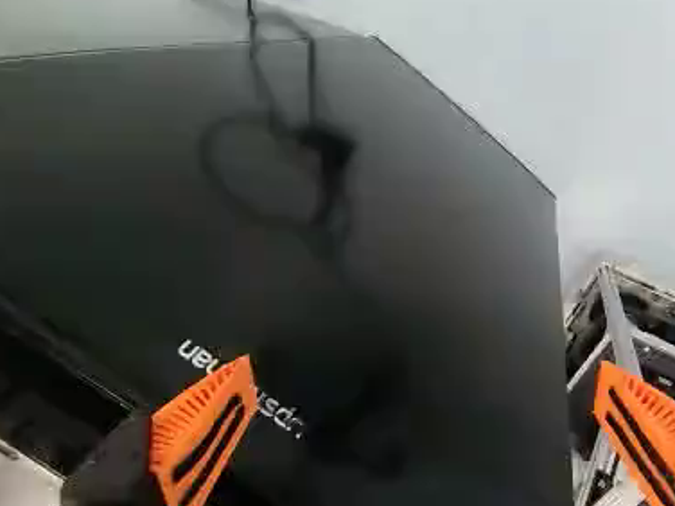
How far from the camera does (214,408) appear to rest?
154 millimetres

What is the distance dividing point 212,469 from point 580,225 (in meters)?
0.860

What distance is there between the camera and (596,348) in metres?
0.587

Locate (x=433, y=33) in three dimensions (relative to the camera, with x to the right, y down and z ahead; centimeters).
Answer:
(17.7, -40.2, 78.8)

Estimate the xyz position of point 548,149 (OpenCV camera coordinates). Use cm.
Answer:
(40.5, -20.1, 77.9)

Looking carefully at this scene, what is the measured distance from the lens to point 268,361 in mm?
228

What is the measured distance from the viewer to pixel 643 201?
2.428ft

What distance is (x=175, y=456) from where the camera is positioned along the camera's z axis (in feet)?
0.436

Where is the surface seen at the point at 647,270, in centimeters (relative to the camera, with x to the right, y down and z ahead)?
(63.8, 3.3, 78.4)

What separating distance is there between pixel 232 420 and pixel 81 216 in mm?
139

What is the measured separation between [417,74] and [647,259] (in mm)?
591

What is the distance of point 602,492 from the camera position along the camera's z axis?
17.25 inches

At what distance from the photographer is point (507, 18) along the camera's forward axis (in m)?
0.725

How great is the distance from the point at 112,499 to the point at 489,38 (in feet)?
2.758

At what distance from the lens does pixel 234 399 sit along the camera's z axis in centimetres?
17.0

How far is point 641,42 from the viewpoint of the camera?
648 millimetres
